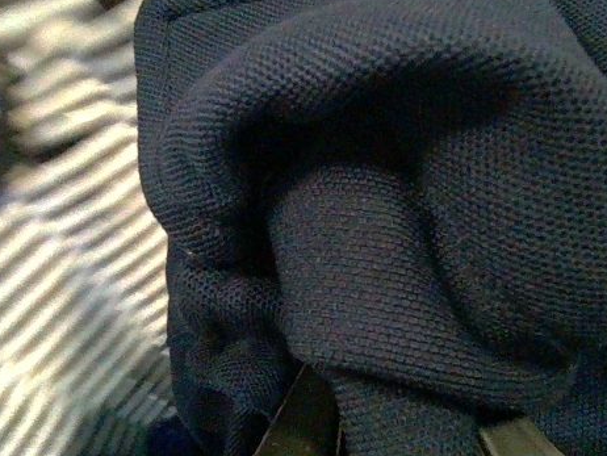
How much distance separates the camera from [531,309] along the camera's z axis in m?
0.060

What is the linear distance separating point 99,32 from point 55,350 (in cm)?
10.0

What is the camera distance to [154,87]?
82 mm

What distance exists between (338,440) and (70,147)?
0.375 feet

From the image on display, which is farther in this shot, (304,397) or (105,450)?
(105,450)

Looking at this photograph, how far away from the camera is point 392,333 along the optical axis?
0.061 metres

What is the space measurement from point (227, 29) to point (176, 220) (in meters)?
0.031

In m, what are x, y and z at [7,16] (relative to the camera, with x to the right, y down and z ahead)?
(-0.069, -0.050, 0.123)

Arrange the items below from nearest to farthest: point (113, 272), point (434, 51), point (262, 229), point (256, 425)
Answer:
point (434, 51) → point (262, 229) → point (256, 425) → point (113, 272)

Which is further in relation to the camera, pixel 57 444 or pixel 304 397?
pixel 57 444

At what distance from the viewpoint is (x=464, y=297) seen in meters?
0.063

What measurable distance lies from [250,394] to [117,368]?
12.1cm

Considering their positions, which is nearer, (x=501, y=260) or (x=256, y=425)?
(x=501, y=260)

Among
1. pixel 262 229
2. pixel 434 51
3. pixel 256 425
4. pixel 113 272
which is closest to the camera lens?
pixel 434 51

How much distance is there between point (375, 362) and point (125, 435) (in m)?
0.173

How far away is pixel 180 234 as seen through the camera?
76mm

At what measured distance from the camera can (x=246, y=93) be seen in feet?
0.200

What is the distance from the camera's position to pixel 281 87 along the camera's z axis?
6.0cm

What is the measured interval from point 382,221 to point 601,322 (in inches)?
1.10

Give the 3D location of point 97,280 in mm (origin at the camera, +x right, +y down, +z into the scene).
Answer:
(-66, 17, 172)

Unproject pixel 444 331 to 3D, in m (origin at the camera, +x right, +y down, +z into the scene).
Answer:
(0.017, 0.012, 0.062)

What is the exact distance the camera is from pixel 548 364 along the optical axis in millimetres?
66

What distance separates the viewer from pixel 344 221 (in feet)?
0.212
